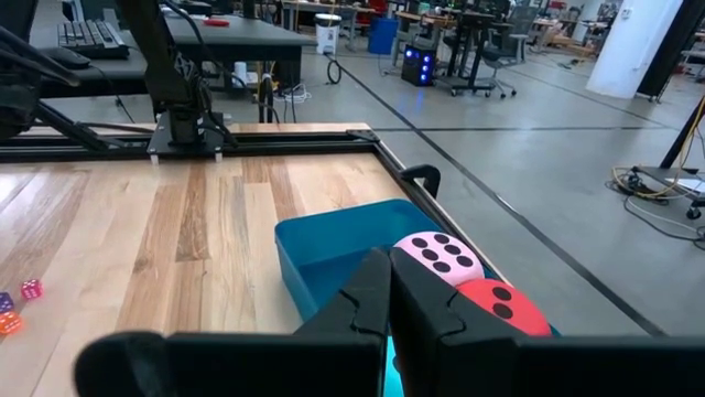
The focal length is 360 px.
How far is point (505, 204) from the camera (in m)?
2.325
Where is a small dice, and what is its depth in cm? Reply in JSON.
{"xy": [33, 290], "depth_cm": 35.9}
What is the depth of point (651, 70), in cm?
481.4
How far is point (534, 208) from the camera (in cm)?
232.1
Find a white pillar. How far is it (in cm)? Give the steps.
Pixel: (644, 17)
Endpoints: (610, 32), (655, 55)
Span in the image = √((655 - 610)² + (55 - 32)²) = 51 px
True span ≈ 61.5 cm
Distance = focal length × true span / span in the image = 360 × 61.5 / 51 = 434.1 cm
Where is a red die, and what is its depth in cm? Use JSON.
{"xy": [492, 296], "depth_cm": 31.8}
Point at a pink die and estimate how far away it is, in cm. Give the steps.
Pixel: (434, 248)
Endpoints: (413, 234), (477, 278)
Span in the image = √((477 - 413)² + (278 - 234)²) = 78 px
True span ≈ 7.8 cm
Distance = focal length × true span / span in the image = 360 × 7.8 / 78 = 36.0 cm
